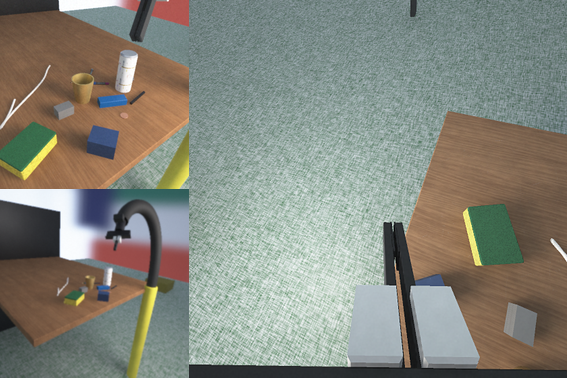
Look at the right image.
I want to know how far the sponge at (491, 235) is from the camera. Give it in cm. Digits only.

34.6

Let me know the depth of the block at (520, 323). Give it in cm. Digits only.

30.1

Give me the range from the camera to the spot at pixel (374, 102). Give it in cm. Digits only.

169.7

Which is the more distant of the spot at pixel (534, 272) and the spot at pixel (546, 29)?

spot at pixel (546, 29)

closer to camera: the spot at pixel (519, 295) or the spot at pixel (309, 317)?

spot at pixel (519, 295)

How far is the spot at pixel (491, 296) from where the picture was taken (cm)? Digits only.

34.3

